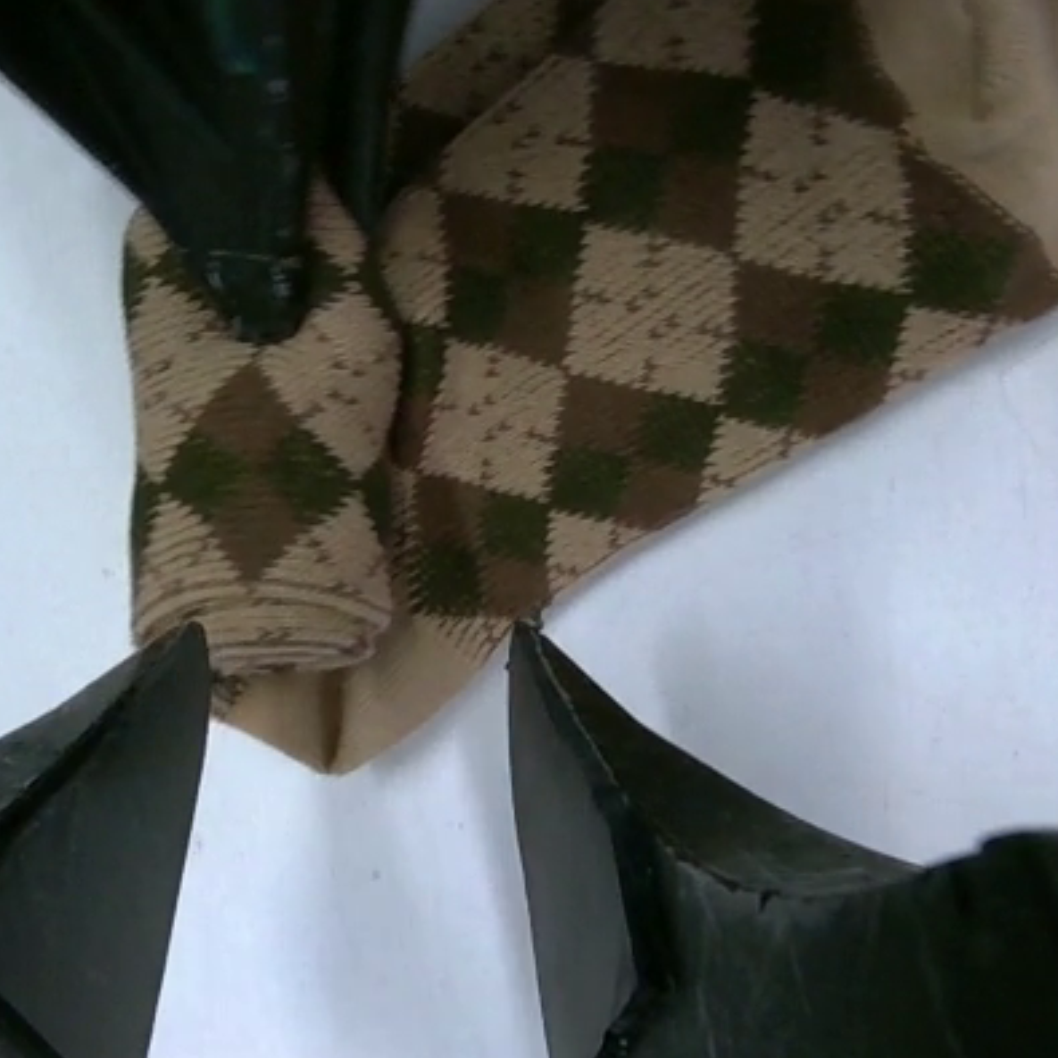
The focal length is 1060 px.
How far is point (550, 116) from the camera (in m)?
0.17
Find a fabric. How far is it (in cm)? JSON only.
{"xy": [764, 148], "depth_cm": 15.6}
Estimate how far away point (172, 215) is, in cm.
16.0
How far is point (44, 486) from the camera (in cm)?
22.5
